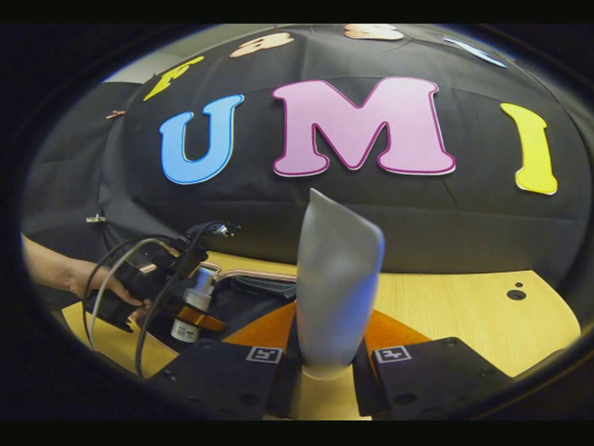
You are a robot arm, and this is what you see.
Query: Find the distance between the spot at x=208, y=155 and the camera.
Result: Around 45.6 centimeters.
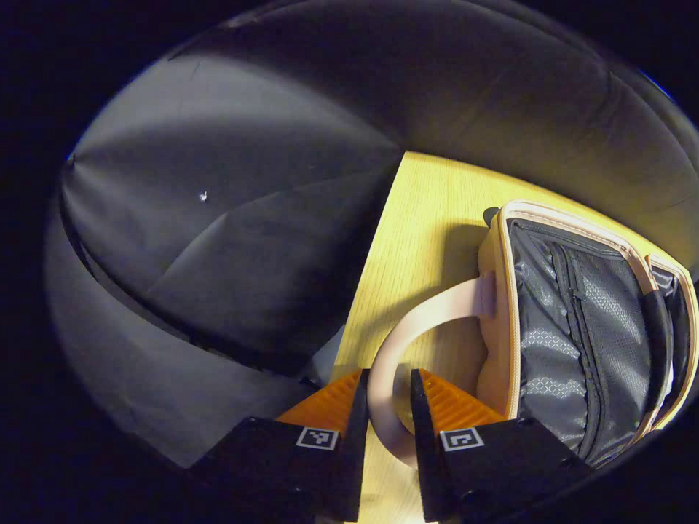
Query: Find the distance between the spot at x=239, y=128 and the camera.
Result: Around 23.1 centimeters.
